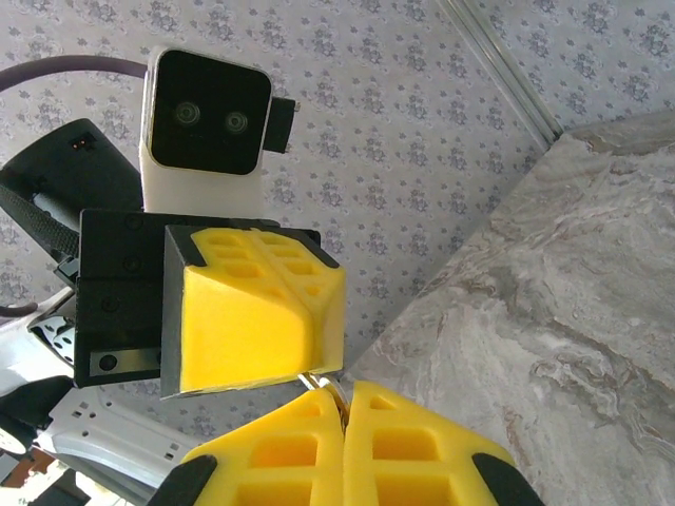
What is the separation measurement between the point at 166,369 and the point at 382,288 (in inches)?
27.16

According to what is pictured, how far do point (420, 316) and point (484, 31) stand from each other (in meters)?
0.545

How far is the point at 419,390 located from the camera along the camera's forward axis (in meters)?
0.554

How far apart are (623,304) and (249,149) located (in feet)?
1.410

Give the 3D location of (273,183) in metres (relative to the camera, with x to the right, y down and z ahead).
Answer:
(-0.114, -0.122, 0.722)

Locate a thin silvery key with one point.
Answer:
[325,382]

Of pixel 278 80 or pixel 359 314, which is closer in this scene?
pixel 278 80

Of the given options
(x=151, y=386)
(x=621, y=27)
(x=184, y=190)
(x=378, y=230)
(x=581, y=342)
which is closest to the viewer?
(x=184, y=190)

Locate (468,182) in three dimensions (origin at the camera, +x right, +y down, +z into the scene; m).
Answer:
(0.260, -0.141, 0.823)

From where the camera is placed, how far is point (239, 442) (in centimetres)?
6.8

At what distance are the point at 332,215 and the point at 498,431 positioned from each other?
0.456 metres

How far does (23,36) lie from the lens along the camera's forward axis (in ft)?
1.950

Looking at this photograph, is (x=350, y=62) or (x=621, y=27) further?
(x=350, y=62)

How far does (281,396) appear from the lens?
30.65 inches

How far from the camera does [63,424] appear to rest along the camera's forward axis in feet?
1.327

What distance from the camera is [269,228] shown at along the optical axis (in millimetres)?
161

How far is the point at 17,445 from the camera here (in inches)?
15.33

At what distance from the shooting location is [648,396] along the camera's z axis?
344 millimetres
